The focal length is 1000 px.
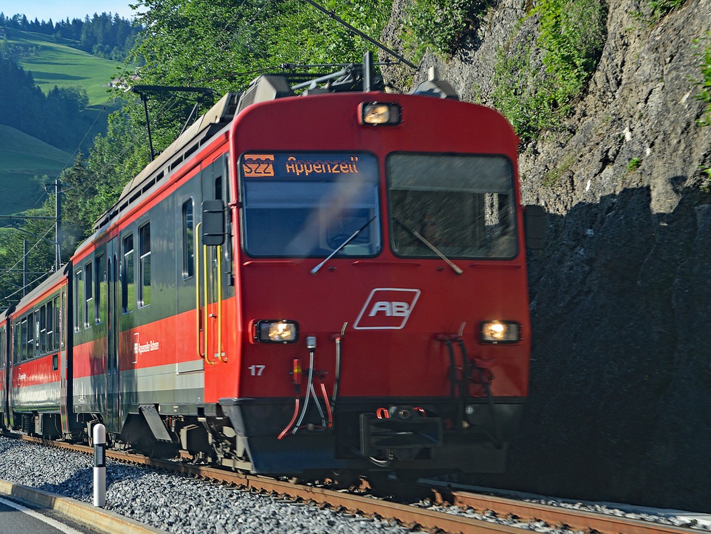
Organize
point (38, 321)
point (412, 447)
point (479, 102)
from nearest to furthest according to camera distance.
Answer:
point (412, 447), point (479, 102), point (38, 321)

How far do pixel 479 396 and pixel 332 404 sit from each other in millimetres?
1294

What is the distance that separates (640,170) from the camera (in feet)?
36.2

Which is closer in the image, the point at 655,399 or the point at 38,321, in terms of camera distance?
the point at 655,399

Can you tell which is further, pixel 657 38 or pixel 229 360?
pixel 657 38

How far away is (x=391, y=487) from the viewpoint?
9543 mm

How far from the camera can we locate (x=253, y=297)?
835cm

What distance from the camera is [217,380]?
8940 millimetres

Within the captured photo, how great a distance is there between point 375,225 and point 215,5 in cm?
3094

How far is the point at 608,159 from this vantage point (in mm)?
11987

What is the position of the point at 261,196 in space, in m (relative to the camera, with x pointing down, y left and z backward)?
(-0.60, 0.81, -8.55)

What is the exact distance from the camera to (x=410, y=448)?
8.42 m

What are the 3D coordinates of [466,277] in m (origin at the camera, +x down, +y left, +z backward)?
(0.09, -0.97, -8.77)

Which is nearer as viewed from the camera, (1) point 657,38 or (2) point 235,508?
(2) point 235,508

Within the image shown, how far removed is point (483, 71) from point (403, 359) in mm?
9475

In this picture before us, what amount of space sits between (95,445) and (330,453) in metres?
2.93

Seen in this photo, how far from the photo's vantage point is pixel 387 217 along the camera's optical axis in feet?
28.5

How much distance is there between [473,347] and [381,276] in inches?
40.6

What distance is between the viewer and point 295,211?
8.52 meters

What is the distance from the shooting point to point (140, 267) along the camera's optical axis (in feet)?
39.6

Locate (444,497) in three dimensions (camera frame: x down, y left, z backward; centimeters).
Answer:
(202, -79, -880)

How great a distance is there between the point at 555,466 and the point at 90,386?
7755mm

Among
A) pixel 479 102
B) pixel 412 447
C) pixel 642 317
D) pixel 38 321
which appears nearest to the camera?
pixel 412 447
